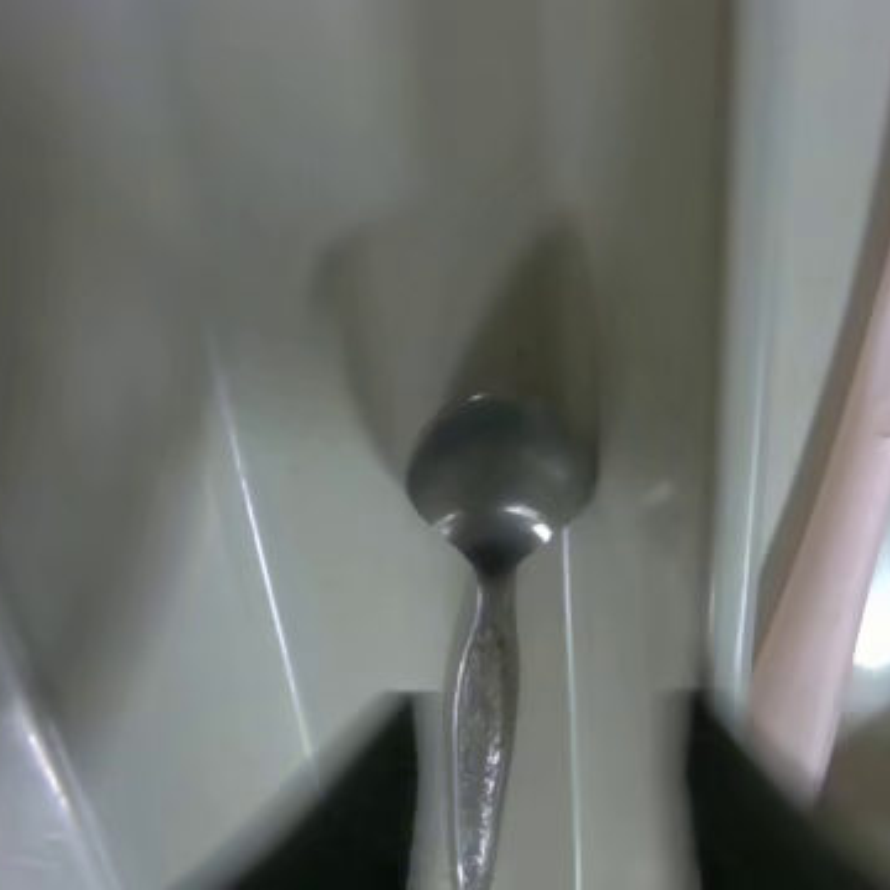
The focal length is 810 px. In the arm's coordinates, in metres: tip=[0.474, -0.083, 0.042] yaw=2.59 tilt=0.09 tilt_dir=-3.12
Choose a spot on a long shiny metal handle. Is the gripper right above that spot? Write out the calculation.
Long shiny metal handle: at (488, 663)
Where the gripper would land: (536, 569)
Gap right in the picture ≈ -0.008 m
Gap up in the picture ≈ -0.025 m
Picture right, in the arm's axes = (cos(yaw), sin(yaw)) = (cos(2.59), sin(2.59)) = (-0.852, 0.524)
Picture up, in the arm's axes = (-sin(yaw), cos(yaw)) = (-0.524, -0.852)
Move = gap right * picture right + gap up * picture up = -0.008 * (-0.852, 0.524) + (-0.025) * (-0.524, -0.852) = (0.020, 0.017) m
New position = tip + move = (0.474, -0.083) + (0.020, 0.017) = (0.494, -0.066) m
Length of the move = sqrt(0.020^2 + 0.017^2) = 0.026 m
Lined up (within 0.02 m)? 0.026 >= 0.02, so no
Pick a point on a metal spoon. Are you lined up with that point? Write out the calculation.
Metal spoon: at (498, 468)
Where the gripper would land: (536, 569)
Gap right in the picture ≈ -0.005 m
Gap up in the picture ≈ 0.018 m
Picture right, in the arm's axes = (cos(yaw), sin(yaw)) = (cos(2.59), sin(2.59)) = (-0.852, 0.524)
Picture up, in the arm's axes = (-sin(yaw), cos(yaw)) = (-0.524, -0.852)
Move = gap right * picture right + gap up * picture up = -0.005 * (-0.852, 0.524) + 0.018 * (-0.524, -0.852) = (-0.005, -0.018) m
New position = tip + move = (0.474, -0.083) + (-0.005, -0.018) = (0.469, -0.101) m
Length of the move = sqrt((-0.005)^2 + (-0.018)^2) = 0.019 m
Lined up (within 0.02 m)? 0.019 < 0.02, so yes
